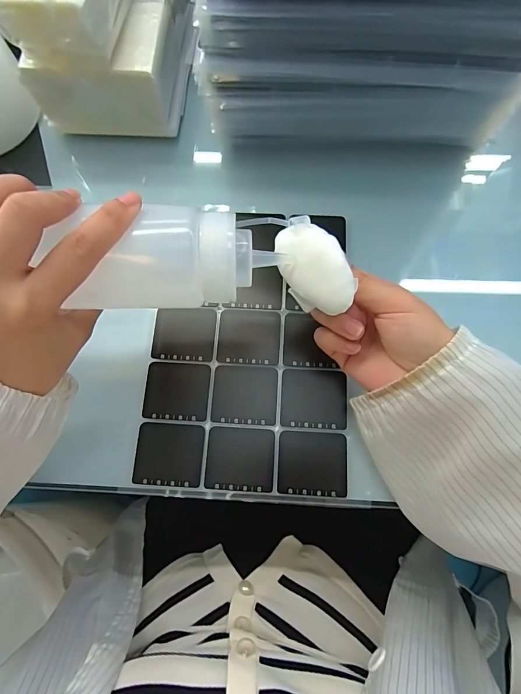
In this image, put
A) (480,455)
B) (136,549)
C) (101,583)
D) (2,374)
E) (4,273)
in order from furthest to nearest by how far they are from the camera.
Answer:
(136,549) > (101,583) > (480,455) > (2,374) > (4,273)

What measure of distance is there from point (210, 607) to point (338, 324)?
0.929ft

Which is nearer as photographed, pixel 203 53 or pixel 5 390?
pixel 5 390

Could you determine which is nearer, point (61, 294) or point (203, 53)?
point (61, 294)

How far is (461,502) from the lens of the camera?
239mm

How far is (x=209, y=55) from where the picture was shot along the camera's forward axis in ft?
0.981

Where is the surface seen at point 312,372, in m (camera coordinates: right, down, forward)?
(0.046, 0.022, 0.315)

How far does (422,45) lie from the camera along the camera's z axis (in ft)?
0.916

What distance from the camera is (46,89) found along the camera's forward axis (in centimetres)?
34.5

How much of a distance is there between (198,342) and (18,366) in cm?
15.0

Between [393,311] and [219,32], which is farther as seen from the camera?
[219,32]

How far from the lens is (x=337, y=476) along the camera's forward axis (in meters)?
0.290

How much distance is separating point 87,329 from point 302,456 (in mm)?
189

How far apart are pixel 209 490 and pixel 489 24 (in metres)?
0.421

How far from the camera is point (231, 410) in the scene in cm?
30.7

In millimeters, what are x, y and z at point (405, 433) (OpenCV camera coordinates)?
(98, 58, 243)

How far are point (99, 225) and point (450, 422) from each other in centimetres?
23.6

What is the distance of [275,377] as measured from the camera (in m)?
0.315

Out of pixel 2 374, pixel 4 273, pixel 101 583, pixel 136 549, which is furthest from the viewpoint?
pixel 136 549

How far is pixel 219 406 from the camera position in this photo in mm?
309

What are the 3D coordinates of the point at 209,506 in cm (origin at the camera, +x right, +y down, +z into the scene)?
(-6.5, 20.4, 46.0)

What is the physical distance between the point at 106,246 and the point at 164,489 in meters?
0.197

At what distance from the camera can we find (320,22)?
11.10 inches
